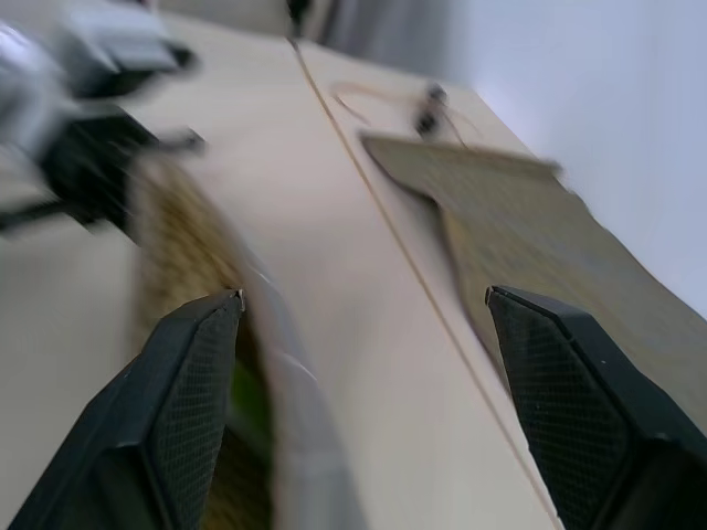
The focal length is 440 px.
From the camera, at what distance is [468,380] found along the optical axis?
32.3cm

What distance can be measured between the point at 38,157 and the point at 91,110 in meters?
0.03

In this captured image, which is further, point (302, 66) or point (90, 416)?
point (302, 66)

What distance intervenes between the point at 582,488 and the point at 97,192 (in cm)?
23.0

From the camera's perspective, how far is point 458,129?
675mm

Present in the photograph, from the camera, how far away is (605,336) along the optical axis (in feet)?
0.23

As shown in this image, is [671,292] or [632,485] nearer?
[632,485]

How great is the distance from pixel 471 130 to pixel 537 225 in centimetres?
23.0

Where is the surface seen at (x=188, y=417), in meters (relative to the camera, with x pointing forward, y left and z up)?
(0.069, 0.025, -0.024)

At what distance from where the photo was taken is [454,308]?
37.2 cm

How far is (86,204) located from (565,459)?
0.23 meters

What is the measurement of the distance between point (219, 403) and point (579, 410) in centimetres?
6.4

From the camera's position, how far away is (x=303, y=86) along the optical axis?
576 millimetres

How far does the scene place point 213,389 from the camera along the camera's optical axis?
0.266 feet

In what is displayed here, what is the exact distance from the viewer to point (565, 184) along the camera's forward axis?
669mm

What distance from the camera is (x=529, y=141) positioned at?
2.361ft

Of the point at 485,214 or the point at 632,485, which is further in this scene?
the point at 485,214

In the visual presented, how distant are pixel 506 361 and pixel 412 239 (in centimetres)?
33.1

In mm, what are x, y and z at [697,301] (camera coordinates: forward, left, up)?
(520, -422, -45)

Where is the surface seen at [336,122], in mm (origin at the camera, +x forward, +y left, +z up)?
(535, 14, 176)

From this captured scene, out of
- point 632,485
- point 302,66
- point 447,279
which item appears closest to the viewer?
point 632,485

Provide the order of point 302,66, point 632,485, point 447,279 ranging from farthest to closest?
point 302,66
point 447,279
point 632,485

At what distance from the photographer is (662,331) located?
46.4 cm
